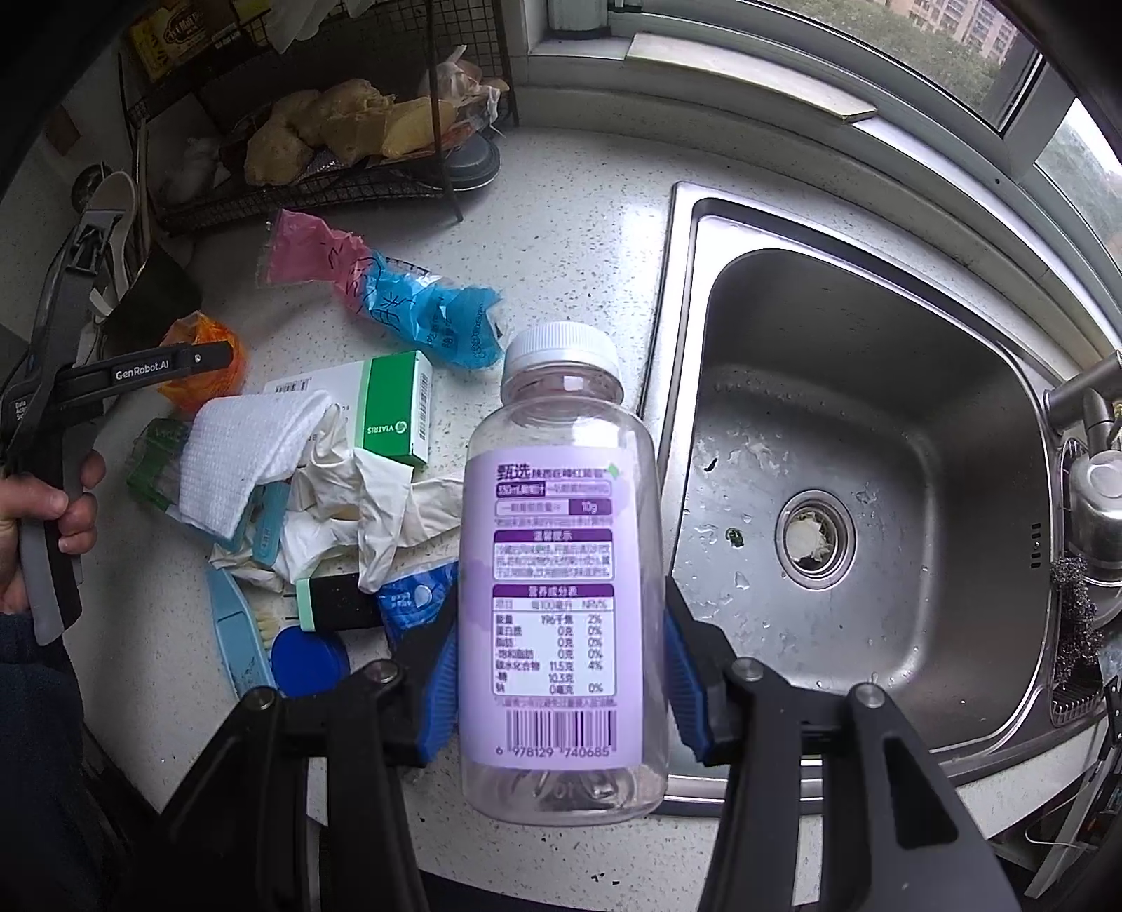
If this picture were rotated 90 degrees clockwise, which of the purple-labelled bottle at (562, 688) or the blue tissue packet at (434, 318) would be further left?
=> the purple-labelled bottle
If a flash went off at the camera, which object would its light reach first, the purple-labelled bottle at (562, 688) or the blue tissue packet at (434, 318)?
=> the purple-labelled bottle
